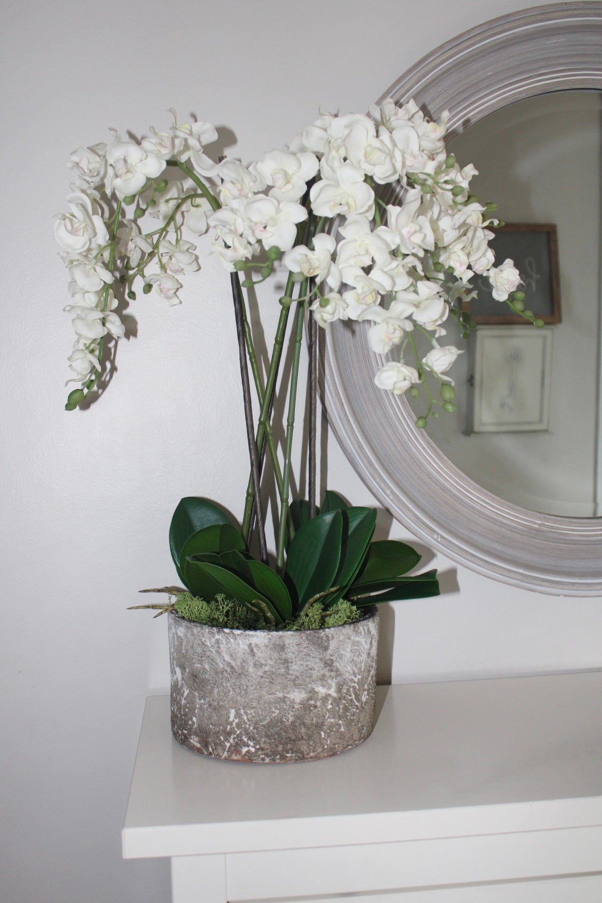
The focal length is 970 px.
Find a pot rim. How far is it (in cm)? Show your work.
Position in the image: (304, 632)
Endpoints: (169, 616), (376, 616)
Span in the image = 376 - 169 = 207 px
Physical span ~ 23.0 cm
Depth = focal length * physical span / span in the image = 970 * 23.0 / 207 = 107.8 cm
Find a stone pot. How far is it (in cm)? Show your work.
Position in the image: (273, 689)
Endpoints: (171, 693), (374, 687)
Span in the image = sqrt((374 - 171)**2 + (693 - 687)**2) = 203 px
Physical span ~ 20.9 cm
Depth = focal length * physical span / span in the image = 970 * 20.9 / 203 = 99.9 cm
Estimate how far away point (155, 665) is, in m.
1.22
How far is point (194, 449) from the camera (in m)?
1.21
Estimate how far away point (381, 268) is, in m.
0.95
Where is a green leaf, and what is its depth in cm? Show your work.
Position in the image: (313, 557)
Endpoints: (294, 611), (331, 511)
Span in the image = sqrt((331 - 294)**2 + (611 - 511)**2) = 107 px
Physical span ~ 11.3 cm
Depth = focal length * physical span / span in the image = 970 * 11.3 / 107 = 102.4 cm
